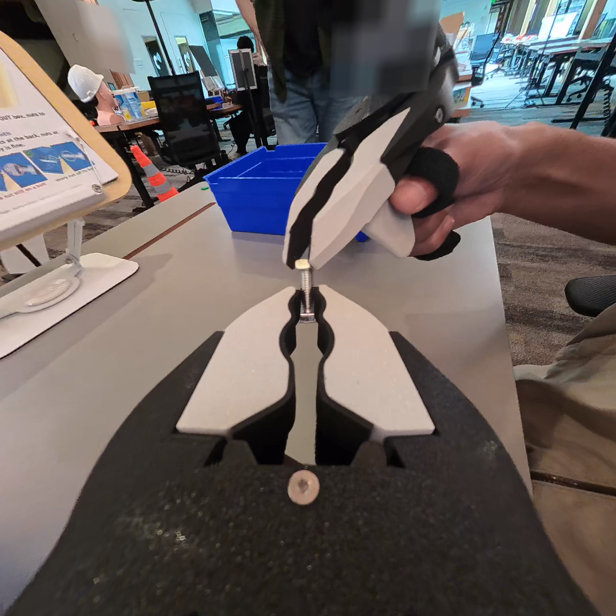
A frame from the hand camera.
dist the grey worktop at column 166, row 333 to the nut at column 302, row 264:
251 mm
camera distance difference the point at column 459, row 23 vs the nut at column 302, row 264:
1536 mm
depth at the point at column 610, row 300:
322 mm
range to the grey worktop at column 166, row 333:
313 mm
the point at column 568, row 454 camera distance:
234 mm
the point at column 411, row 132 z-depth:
118 mm
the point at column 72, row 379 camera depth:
278 mm
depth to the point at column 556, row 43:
4089 mm
